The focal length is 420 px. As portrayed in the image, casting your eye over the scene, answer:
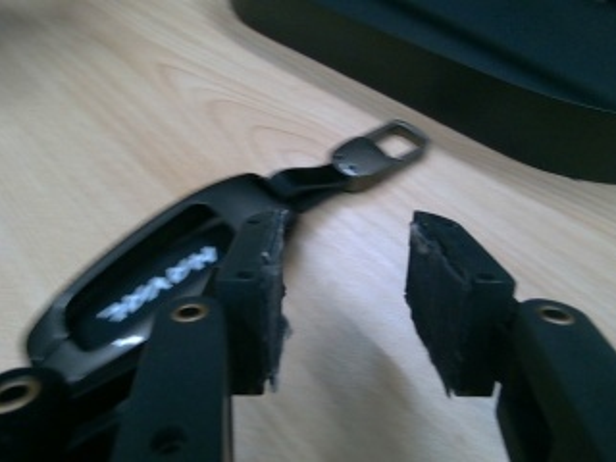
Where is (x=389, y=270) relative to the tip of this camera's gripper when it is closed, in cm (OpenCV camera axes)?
(1.7, 0.4, 2.5)

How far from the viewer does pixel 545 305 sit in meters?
0.071

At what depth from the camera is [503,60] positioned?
198mm

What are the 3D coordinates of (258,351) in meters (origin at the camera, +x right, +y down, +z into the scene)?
(-0.009, 0.022, 0.075)

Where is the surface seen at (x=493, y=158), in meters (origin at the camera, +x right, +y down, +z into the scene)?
(0.074, -0.029, 0.165)

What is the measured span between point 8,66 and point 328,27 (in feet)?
0.560

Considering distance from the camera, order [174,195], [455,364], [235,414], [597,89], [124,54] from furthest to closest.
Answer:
[124,54]
[597,89]
[174,195]
[235,414]
[455,364]

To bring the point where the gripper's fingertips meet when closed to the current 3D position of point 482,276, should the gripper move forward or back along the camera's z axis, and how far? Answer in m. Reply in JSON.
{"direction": "back", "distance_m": 0.039}

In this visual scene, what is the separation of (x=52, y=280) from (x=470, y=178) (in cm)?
15.5

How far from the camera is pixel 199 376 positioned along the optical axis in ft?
0.188

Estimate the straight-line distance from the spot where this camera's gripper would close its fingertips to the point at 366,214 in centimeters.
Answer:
4.3

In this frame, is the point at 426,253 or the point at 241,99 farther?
the point at 241,99

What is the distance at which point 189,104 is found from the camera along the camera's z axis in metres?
0.194

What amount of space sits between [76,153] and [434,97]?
0.153m

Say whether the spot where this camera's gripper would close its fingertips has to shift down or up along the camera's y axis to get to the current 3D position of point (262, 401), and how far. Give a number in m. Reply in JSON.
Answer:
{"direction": "down", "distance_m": 0.039}

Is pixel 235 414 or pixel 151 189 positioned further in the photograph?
pixel 151 189

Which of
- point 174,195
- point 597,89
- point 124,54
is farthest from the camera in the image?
point 124,54

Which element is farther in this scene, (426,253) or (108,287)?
(108,287)

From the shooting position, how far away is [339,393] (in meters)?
0.115

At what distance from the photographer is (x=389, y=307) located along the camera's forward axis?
0.130m

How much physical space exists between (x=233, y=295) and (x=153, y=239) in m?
0.068

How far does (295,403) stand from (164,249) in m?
0.062

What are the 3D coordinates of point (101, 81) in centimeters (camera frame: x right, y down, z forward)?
(-10.4, -7.5, 21.0)

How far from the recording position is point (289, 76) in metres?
0.204

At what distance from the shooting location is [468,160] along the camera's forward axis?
0.165m

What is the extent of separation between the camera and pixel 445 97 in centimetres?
16.8

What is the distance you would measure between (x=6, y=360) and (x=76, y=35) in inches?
7.57
